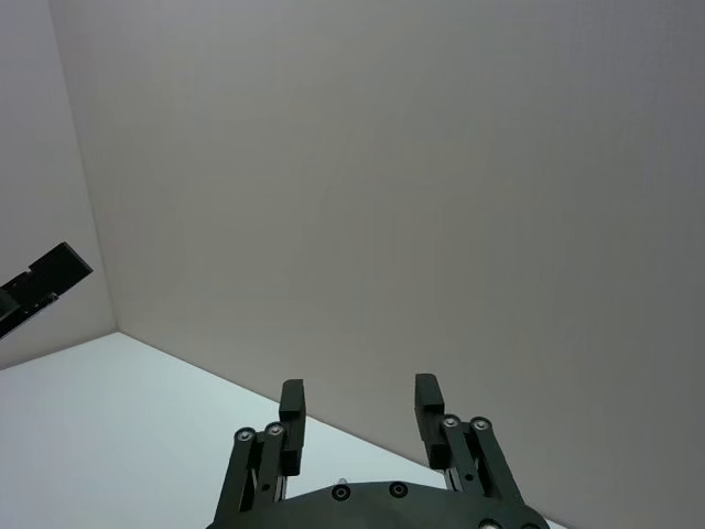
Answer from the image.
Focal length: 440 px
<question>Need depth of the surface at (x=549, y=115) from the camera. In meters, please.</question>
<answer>0.279 m</answer>
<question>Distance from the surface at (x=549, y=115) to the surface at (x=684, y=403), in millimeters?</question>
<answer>202 mm</answer>
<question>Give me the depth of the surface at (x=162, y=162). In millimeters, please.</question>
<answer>616 mm</answer>
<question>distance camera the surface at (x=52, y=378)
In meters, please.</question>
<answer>0.687 m</answer>
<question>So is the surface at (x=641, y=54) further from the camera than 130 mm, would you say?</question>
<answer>yes</answer>
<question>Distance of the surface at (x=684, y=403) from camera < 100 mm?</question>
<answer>no</answer>
